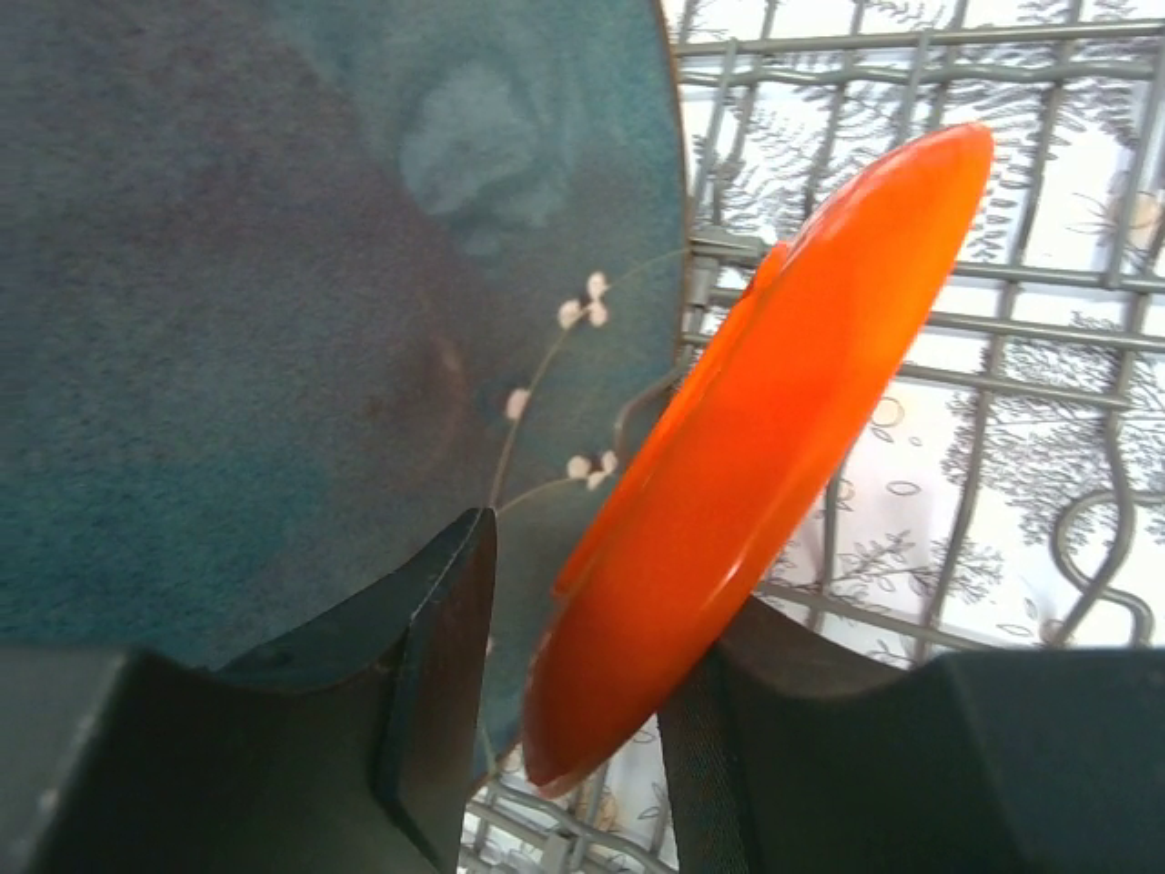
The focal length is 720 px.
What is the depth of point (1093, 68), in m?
0.193
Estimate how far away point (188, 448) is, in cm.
11.1
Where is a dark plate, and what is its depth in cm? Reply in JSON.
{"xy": [310, 226], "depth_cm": 12.2}
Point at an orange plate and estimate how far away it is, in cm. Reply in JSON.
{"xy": [734, 465], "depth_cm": 8.7}
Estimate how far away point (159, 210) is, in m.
0.098
